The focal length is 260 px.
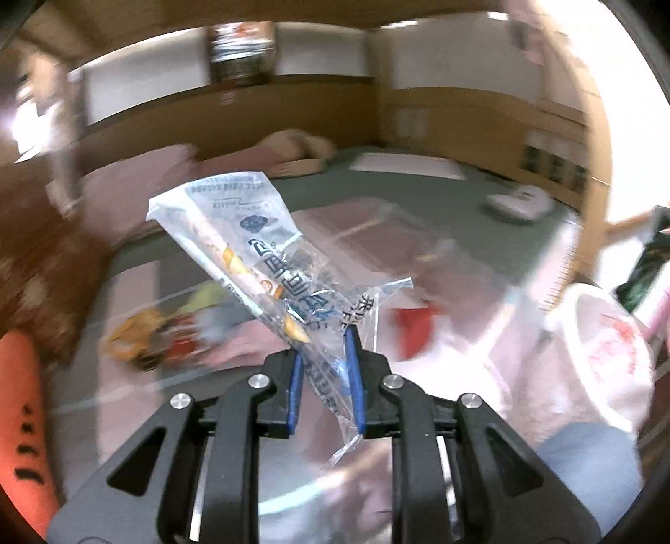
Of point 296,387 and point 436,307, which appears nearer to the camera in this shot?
point 296,387

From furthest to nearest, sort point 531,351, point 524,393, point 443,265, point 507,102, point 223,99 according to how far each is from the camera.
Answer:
point 223,99 > point 507,102 > point 443,265 > point 531,351 > point 524,393

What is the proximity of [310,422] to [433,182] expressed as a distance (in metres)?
1.001

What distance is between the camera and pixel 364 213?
2.251ft

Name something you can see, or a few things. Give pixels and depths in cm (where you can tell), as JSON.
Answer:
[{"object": "white bag", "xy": [607, 355]}, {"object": "clear printed wrapper", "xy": [255, 252]}, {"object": "plaid blanket", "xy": [418, 259], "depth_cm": 50.6}]

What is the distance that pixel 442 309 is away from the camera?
1.279 ft

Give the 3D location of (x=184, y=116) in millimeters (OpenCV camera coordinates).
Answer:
(-728, -798, 1017)

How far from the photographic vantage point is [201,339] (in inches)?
13.07

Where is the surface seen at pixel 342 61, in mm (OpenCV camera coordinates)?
(116, -1393, 1308)

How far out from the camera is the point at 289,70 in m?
1.191

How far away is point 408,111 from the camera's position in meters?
1.390

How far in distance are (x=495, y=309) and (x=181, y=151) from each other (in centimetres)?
116.4

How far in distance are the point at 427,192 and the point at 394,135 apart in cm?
98.7

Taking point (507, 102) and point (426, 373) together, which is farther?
point (507, 102)

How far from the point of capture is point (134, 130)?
900 mm

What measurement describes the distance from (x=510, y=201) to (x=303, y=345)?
834 mm

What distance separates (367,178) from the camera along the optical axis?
1.002m

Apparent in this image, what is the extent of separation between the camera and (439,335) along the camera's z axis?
34.6cm
